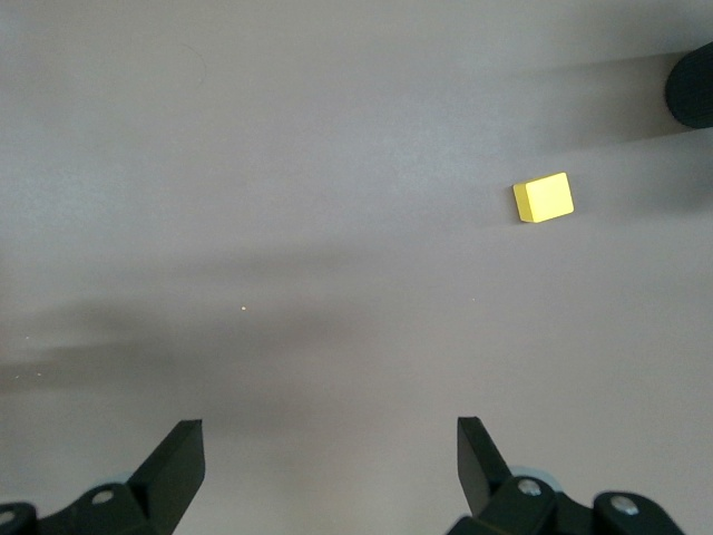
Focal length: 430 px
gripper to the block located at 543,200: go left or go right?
Confirmed: right.

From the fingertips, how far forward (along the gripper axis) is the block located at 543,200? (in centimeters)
36.3 centimeters along the approach axis.

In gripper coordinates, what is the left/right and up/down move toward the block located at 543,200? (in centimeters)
Move 23.4 centimeters right and 10.1 centimeters up.

